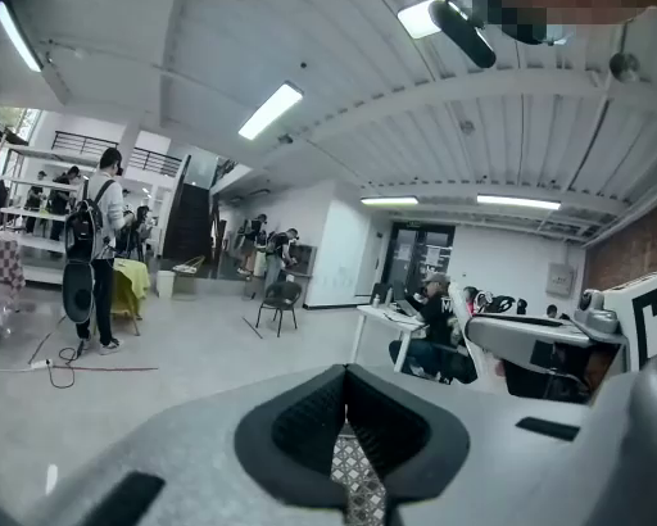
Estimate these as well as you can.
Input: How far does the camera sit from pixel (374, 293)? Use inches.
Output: About 77.1 inches.
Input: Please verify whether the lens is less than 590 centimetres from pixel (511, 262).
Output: Yes.
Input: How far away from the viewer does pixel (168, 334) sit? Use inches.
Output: It's 68.6 inches away.
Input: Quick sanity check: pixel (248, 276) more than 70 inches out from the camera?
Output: Yes.
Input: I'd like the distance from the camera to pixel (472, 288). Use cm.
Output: It's roughly 234.1 centimetres from the lens.
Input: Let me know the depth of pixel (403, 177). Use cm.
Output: It's about 322.7 centimetres away.
